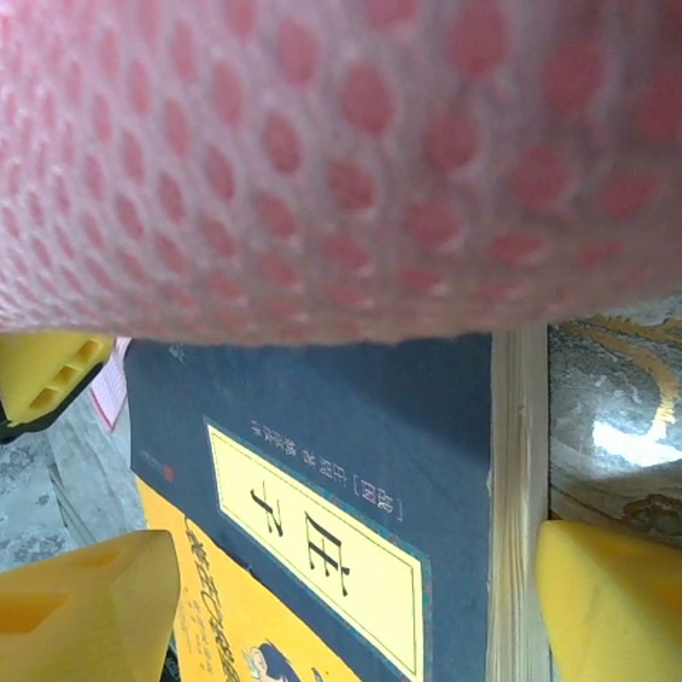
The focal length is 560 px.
Counting only the direction the gripper points, the blue cover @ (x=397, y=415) is ahead of the jaw tips by 1.9 centimetres.
For the jaws to point directly at the blue cover, the camera frame direction is up.
The horizontal offset in the image from the tool tip to the blue cover is 0.8 centimetres right.
